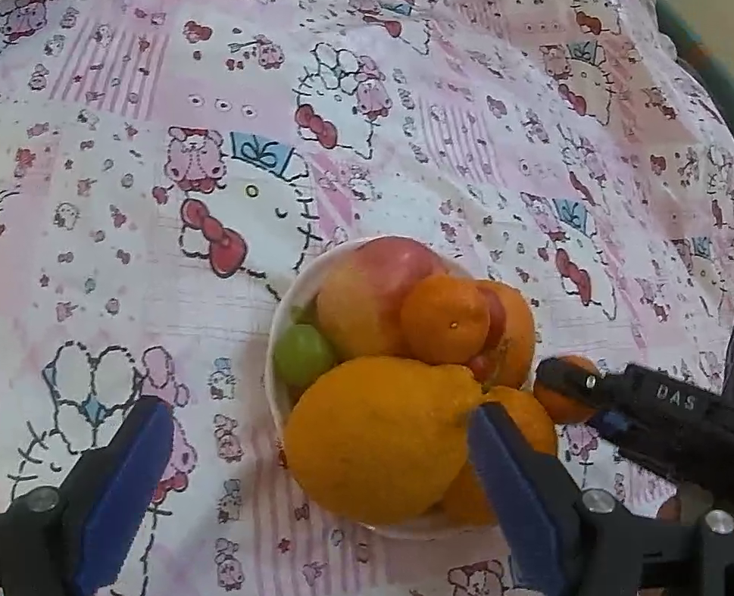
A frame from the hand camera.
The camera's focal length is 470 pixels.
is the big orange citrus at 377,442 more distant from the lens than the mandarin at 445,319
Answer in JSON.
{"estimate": false}
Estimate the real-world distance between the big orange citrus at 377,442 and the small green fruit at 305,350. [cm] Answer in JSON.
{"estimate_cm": 7.4}
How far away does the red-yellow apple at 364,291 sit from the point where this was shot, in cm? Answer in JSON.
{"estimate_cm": 24.6}
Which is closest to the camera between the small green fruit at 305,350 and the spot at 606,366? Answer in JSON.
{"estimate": "small green fruit at 305,350"}
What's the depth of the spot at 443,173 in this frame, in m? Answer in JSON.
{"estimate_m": 0.416}
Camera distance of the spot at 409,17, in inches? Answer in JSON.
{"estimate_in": 20.7}
